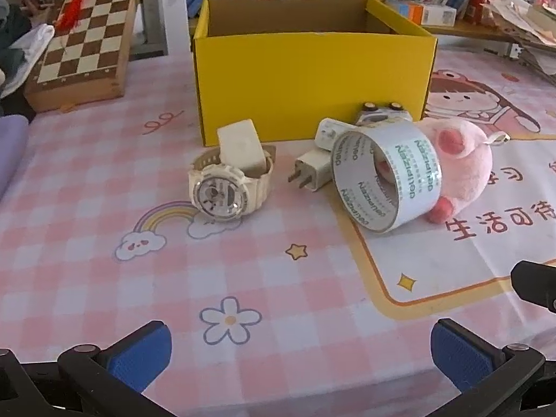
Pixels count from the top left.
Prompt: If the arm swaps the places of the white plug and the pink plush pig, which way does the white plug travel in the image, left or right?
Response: Right.

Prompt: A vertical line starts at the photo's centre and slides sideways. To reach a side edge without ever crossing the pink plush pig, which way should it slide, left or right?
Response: Left.

